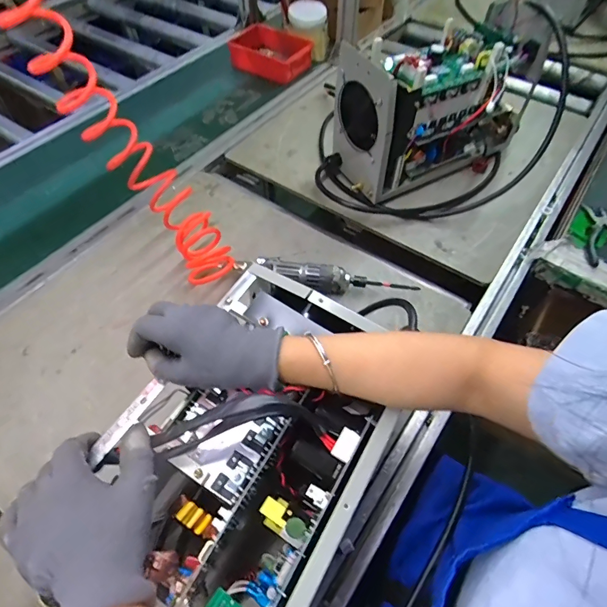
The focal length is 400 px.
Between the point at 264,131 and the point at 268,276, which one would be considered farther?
the point at 264,131

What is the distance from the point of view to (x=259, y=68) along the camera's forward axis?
1.001 m

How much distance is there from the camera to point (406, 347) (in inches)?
14.36

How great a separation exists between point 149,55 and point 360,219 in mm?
928

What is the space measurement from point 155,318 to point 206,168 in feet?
1.982

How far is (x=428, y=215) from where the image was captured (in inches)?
28.65

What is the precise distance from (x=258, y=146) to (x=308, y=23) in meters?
0.471

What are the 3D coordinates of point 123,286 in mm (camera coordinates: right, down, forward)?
(-294, -27, 656)

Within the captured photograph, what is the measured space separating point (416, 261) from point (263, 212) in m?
0.293

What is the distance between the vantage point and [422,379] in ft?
1.153

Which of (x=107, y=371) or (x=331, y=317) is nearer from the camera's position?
(x=331, y=317)

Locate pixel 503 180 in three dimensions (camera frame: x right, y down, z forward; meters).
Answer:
(0.407, -0.250, 0.819)

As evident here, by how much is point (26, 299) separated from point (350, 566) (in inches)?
24.16

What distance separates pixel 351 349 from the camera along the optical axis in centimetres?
37.9

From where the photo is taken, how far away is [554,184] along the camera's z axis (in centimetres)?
79.1

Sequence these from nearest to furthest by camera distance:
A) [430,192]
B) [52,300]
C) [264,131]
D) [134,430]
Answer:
[134,430] → [52,300] → [430,192] → [264,131]

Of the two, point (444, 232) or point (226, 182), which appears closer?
point (444, 232)

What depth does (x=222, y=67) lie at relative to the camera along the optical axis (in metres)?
1.043

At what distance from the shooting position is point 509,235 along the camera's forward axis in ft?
2.362

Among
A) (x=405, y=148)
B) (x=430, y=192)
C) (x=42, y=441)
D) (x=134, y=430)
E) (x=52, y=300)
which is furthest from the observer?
(x=430, y=192)

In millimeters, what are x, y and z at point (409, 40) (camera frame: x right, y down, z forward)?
(331, -826, 1258)

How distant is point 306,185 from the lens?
794 millimetres

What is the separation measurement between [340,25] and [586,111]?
0.673m
